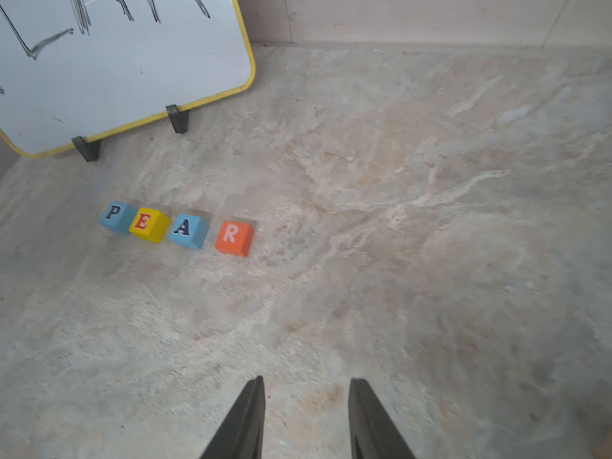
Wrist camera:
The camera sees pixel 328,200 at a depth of 28 cm.
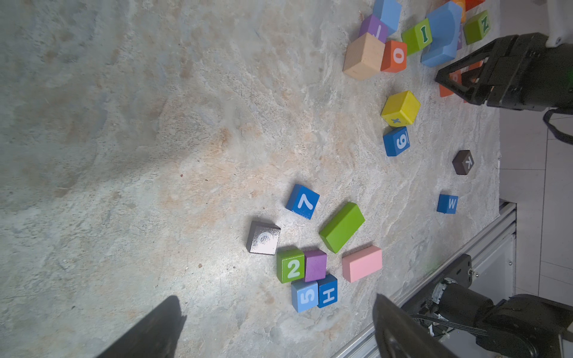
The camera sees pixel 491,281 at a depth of 46 cm.
